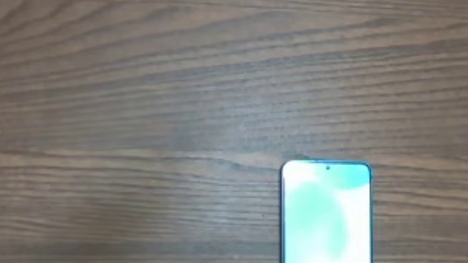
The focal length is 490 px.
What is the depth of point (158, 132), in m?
0.39
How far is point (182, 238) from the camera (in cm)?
39.1
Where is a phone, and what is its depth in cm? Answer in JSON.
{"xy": [326, 186], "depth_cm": 40.1}
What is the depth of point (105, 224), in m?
0.38
